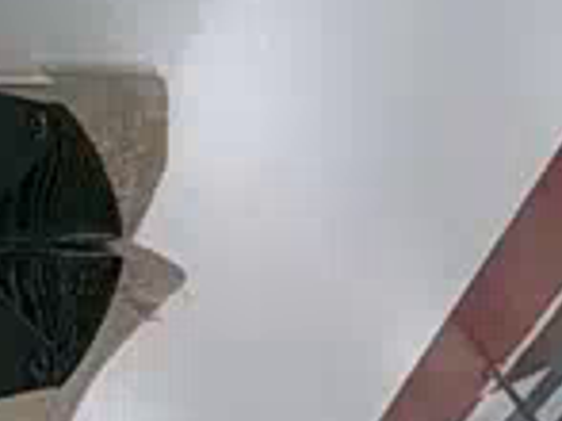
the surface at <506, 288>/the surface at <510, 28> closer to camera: the surface at <510, 28>
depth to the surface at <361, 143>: 37.8 cm
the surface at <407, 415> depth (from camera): 363.5 cm
